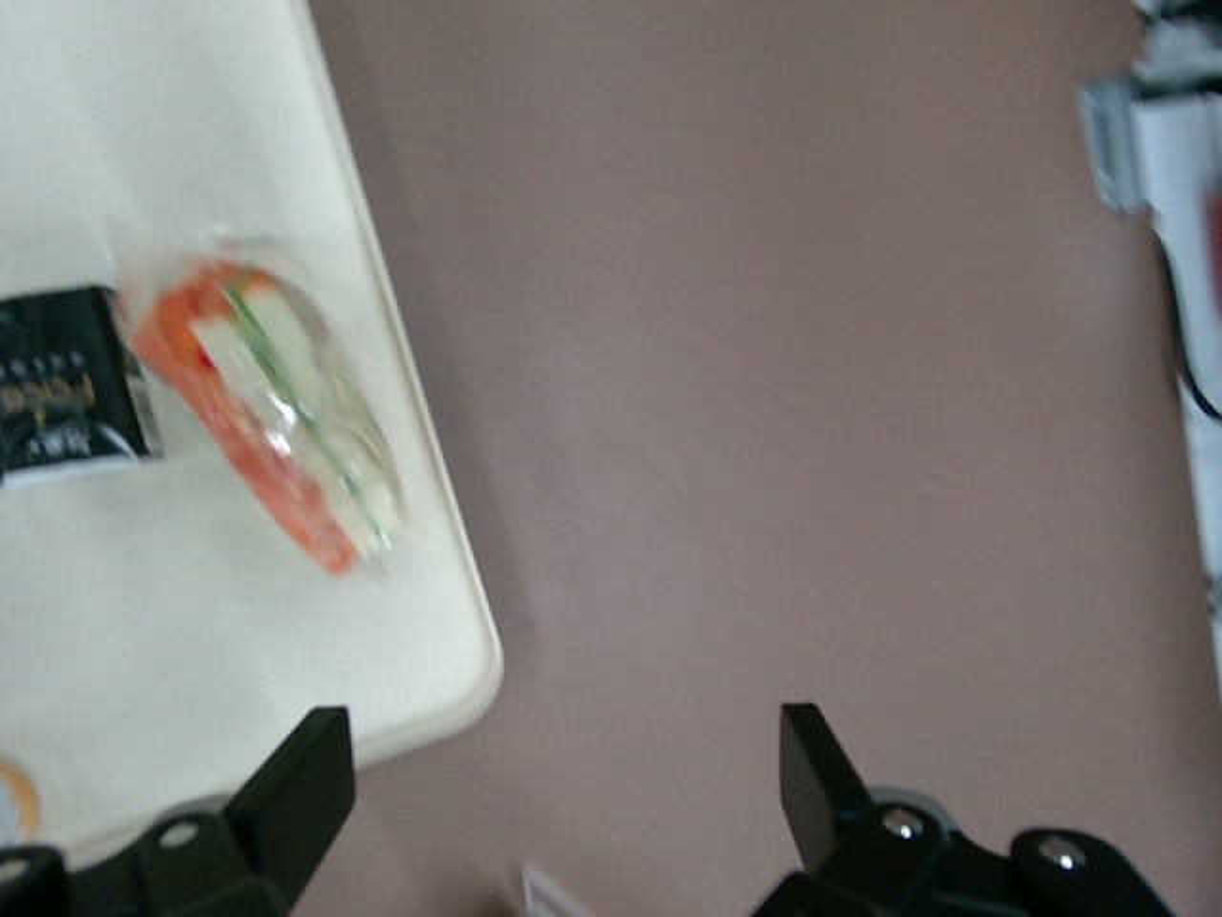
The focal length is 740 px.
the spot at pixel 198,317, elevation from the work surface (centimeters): 5
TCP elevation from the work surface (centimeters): 21
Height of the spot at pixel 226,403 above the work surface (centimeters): 5
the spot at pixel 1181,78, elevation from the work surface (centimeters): 3
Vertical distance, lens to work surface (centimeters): 36
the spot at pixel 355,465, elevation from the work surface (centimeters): 3
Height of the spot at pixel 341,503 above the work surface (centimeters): 3
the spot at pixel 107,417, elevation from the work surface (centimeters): 3
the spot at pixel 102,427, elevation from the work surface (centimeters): 3
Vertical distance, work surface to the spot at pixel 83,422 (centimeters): 3
